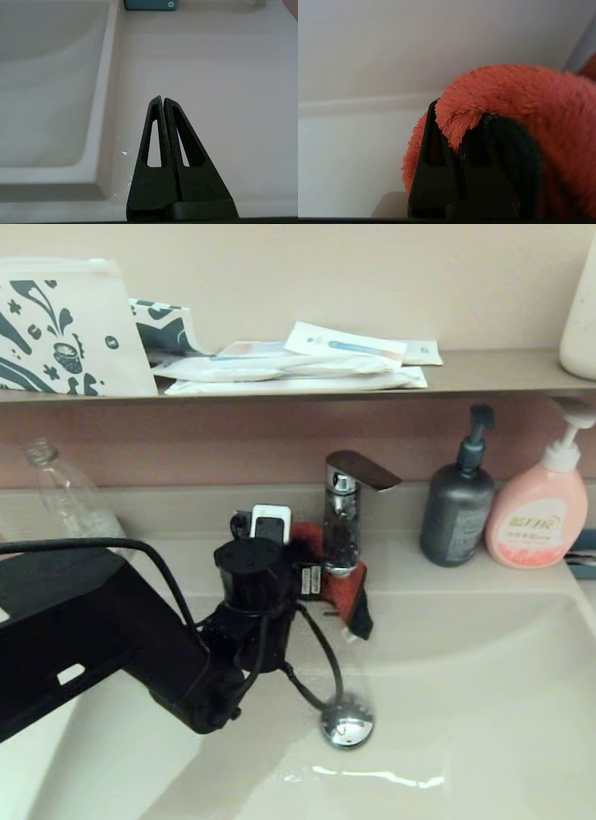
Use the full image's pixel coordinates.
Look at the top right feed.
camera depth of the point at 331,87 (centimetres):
15.1
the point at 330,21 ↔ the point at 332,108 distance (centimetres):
6.3
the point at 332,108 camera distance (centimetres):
14.9
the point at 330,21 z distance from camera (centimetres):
11.9
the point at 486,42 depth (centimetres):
14.2
